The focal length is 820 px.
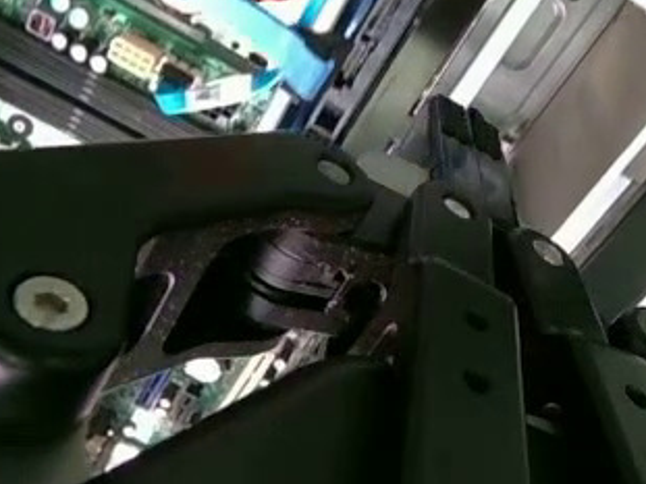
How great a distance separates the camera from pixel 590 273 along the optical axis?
0.199 m

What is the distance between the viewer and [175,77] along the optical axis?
13.97 inches

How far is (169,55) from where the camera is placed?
357 mm

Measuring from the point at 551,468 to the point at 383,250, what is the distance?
4.0 cm

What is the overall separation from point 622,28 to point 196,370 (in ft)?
0.921

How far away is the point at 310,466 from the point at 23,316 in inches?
1.10

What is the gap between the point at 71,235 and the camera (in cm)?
8.2

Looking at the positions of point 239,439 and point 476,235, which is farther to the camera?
point 476,235

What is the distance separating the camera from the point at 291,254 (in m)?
0.113

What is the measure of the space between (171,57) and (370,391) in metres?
0.294

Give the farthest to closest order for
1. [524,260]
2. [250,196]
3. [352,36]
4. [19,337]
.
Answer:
[352,36] > [524,260] > [250,196] > [19,337]

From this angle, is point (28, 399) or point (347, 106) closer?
point (28, 399)

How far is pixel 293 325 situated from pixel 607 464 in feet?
0.154

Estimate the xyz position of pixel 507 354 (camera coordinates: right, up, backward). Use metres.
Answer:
(0.021, -0.012, -0.090)

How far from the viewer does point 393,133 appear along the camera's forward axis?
0.690 ft

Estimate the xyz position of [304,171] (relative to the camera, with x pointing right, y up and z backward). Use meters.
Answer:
(-0.002, 0.010, -0.113)

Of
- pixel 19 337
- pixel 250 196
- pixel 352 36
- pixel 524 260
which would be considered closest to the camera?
pixel 19 337

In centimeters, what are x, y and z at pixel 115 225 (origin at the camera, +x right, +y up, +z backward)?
(-2.1, 0.2, -8.6)

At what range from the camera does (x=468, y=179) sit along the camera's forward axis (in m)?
0.143

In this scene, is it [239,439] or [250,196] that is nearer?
[239,439]

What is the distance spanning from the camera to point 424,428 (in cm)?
7.4

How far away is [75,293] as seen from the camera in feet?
0.249
